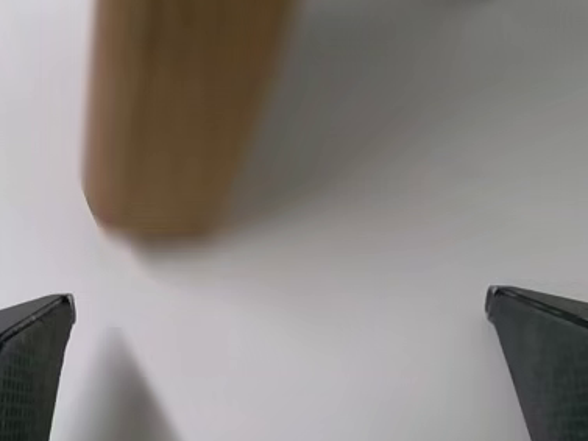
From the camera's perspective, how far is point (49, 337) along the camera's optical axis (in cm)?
8.6

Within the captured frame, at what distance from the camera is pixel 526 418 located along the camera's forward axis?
9.1 cm

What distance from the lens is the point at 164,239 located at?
0.415 ft

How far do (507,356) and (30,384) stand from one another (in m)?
0.07

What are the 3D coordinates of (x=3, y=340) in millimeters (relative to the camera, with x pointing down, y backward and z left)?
(15, -71, 36)

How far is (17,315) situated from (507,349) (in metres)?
0.07

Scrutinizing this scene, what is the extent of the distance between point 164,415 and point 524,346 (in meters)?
0.06

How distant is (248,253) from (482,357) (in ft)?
0.15

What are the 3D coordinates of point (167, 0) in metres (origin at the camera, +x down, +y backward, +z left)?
(-0.033, -0.091, 0.019)

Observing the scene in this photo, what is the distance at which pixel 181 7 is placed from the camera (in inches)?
3.62

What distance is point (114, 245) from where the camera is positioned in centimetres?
12.6

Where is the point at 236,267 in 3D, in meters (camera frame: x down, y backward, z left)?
(0.009, -0.120, 0.011)

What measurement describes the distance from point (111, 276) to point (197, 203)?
0.02 metres

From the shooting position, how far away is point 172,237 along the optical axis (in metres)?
0.13

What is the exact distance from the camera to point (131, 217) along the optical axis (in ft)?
0.40

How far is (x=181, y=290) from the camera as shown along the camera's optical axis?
4.67 inches

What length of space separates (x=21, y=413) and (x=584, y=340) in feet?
0.23

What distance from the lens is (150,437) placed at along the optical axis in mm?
101
